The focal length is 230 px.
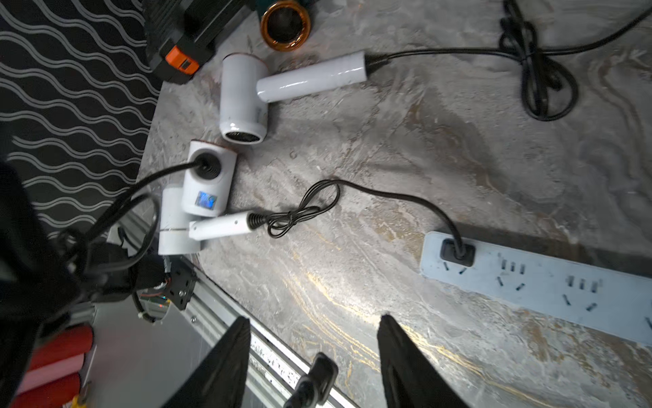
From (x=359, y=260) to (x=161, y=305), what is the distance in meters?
0.427

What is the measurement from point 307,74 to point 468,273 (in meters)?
0.295

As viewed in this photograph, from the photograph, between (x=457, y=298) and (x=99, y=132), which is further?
(x=99, y=132)

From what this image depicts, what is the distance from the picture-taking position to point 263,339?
350mm

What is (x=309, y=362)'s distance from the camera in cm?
30.9

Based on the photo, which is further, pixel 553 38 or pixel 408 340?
pixel 553 38

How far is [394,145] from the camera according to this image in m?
0.287

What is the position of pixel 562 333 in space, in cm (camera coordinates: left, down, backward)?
(-21.6, 10.8, -19.9)

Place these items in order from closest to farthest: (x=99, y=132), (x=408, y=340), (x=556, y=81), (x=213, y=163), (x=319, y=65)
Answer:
(x=408, y=340) → (x=556, y=81) → (x=319, y=65) → (x=213, y=163) → (x=99, y=132)

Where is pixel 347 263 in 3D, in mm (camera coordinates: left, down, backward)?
(-41, 78, -299)

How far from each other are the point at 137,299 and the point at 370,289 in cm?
47.0

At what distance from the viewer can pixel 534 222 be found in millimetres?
216

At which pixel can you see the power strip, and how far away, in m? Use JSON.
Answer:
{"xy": [547, 293], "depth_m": 0.186}

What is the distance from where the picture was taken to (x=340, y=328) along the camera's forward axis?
29.4 cm

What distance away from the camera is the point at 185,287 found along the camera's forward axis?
435 millimetres

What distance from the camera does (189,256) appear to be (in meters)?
0.457

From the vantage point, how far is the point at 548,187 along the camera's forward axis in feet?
0.701

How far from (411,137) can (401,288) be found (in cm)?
16.8
